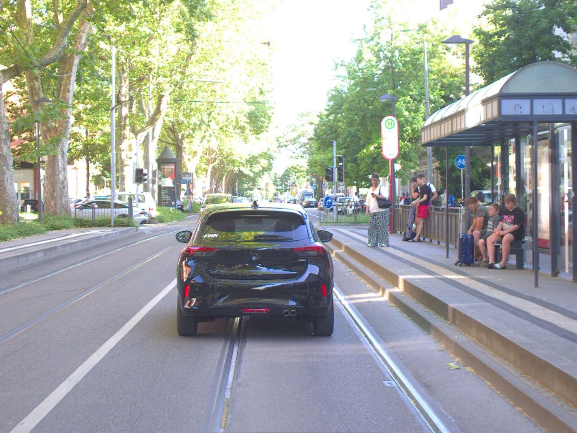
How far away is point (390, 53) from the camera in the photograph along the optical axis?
77.1 meters

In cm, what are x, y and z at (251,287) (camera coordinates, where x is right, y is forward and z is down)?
(-37, 1247, 71)

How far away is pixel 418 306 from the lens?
15.3m

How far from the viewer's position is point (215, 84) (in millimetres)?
70892

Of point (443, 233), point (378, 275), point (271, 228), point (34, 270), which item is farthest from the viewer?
point (443, 233)

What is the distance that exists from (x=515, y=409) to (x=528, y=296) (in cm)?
614

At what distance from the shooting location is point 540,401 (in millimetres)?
8376

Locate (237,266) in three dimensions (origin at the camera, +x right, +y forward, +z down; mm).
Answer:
(-527, 12691, 509)

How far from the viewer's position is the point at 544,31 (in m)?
41.3

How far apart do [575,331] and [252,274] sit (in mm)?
3366

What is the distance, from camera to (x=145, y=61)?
75446 millimetres

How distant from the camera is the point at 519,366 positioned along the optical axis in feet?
32.7

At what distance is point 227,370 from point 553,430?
12.5ft

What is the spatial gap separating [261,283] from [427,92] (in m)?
64.4

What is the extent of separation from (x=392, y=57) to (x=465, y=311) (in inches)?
2583

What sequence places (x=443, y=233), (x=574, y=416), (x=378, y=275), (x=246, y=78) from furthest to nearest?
(x=246, y=78), (x=443, y=233), (x=378, y=275), (x=574, y=416)

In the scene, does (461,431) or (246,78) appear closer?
(461,431)

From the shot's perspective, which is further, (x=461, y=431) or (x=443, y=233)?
(x=443, y=233)

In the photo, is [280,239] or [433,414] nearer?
[433,414]

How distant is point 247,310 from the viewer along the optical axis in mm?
12368

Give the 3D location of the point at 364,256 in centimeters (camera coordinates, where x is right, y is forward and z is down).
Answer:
(166, 2710, 88)

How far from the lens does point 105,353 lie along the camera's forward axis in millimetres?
11833

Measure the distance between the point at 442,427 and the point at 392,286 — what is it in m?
10.4
